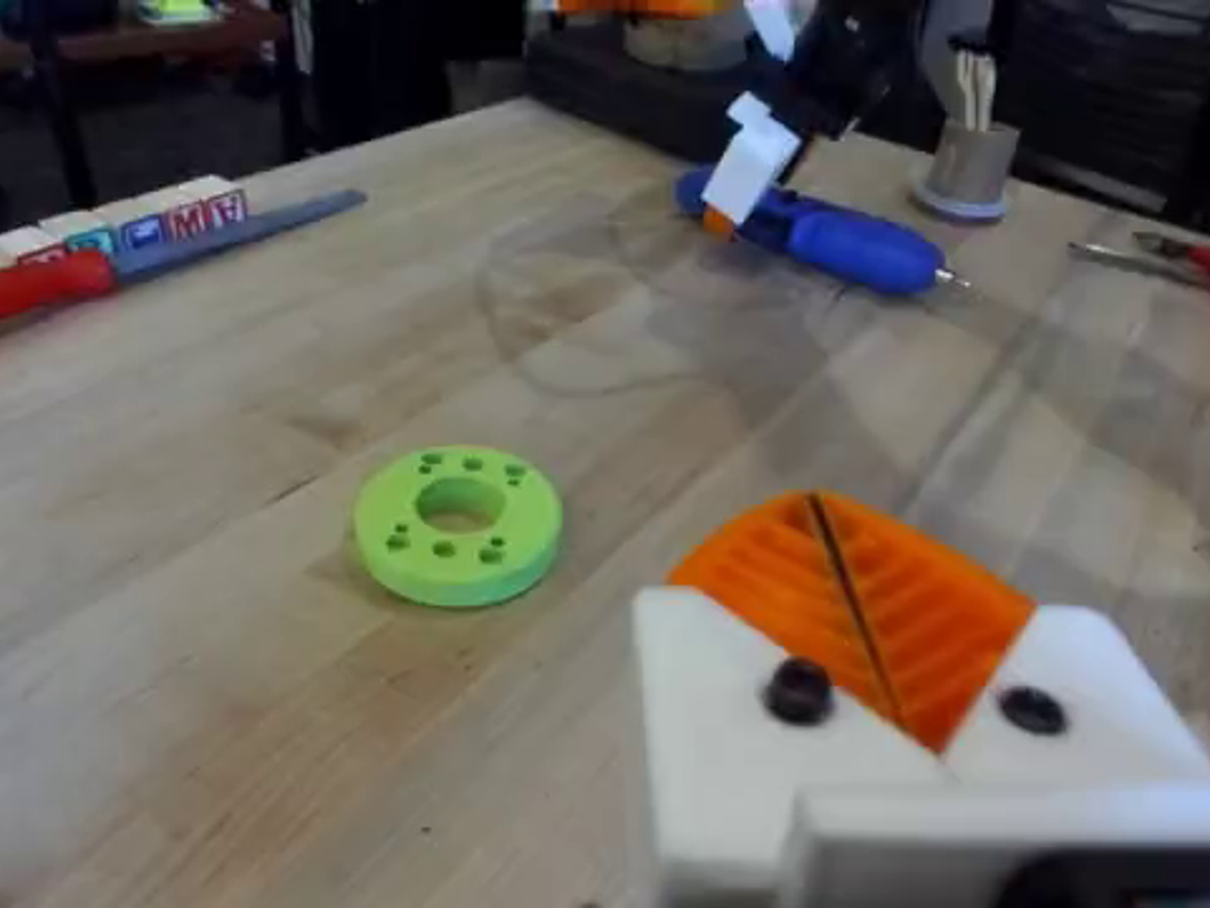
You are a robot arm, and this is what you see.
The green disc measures 3 in across.
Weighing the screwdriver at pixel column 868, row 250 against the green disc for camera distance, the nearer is the green disc.
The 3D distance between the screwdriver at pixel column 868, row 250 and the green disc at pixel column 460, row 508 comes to 14 in.
